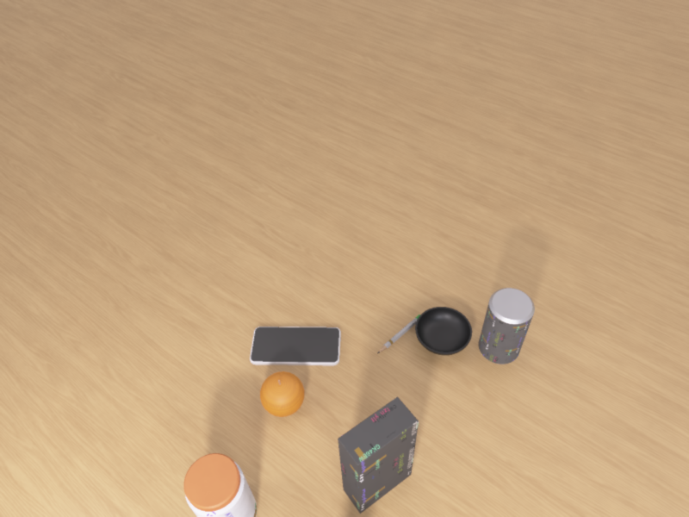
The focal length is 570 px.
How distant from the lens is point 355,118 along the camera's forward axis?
4.470 ft

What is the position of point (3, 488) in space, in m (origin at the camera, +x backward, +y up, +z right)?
(-0.820, -0.328, -0.486)

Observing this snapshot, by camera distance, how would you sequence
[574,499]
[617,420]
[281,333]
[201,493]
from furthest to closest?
1. [281,333]
2. [617,420]
3. [574,499]
4. [201,493]

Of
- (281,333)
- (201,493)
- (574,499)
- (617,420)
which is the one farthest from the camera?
(281,333)

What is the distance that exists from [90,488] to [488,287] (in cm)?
70.7

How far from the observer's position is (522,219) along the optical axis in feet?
3.700

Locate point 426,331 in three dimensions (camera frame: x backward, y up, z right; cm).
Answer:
(-96.1, -12.2, 13.7)

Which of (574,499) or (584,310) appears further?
(584,310)

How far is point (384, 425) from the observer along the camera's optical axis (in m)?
0.677

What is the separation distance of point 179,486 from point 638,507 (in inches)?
24.79

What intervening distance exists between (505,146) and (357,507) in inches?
33.05

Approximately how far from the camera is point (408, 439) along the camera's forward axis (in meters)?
0.702

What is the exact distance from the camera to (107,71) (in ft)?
5.047

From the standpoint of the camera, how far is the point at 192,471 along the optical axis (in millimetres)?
695

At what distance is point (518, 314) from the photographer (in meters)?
0.836

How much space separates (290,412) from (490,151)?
2.435 ft

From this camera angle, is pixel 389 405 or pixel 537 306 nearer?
pixel 389 405

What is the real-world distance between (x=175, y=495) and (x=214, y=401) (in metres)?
0.148

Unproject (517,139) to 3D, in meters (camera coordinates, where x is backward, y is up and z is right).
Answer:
(-1.290, 0.268, 0.388)

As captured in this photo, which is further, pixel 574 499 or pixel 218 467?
pixel 574 499

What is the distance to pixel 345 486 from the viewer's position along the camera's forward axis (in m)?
0.772

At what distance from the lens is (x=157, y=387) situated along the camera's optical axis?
36.08 inches

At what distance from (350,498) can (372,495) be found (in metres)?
0.040
